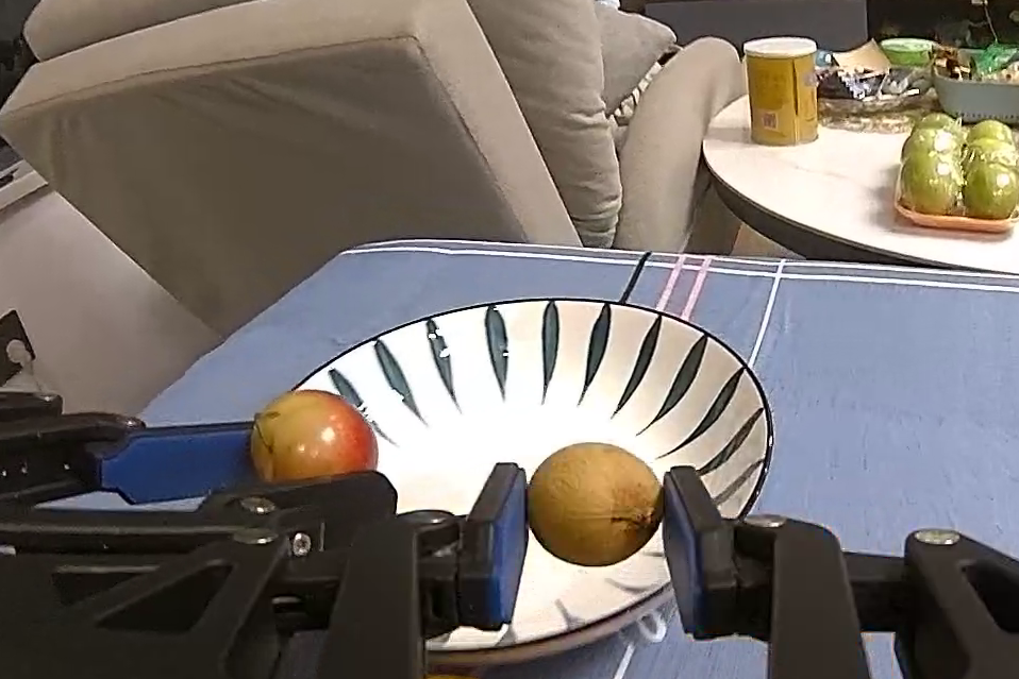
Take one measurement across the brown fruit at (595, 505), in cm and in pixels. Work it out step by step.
Physical span ≈ 2.2 cm
Edges: (595, 442), (595, 567)
Apparent span = 567 − 442 = 125 px
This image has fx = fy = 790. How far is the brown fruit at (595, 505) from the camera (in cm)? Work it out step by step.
Distance = focal length × physical span / apparent span = 790 × 2.2 / 125 = 13.9 cm
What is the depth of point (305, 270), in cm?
74.5
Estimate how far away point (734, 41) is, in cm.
234.3
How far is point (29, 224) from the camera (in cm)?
97.0
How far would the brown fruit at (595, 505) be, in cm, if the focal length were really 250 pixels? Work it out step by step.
Distance = focal length × physical span / apparent span = 250 × 2.2 / 125 = 4.4 cm
